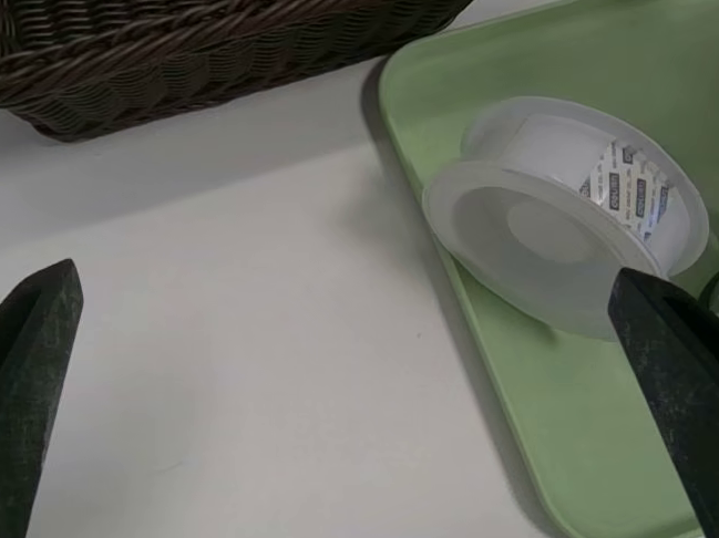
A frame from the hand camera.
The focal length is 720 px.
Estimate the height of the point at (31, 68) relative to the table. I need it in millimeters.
101 mm
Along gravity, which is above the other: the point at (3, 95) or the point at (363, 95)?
the point at (3, 95)
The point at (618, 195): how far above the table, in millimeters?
98 mm
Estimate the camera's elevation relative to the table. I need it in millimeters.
323 mm
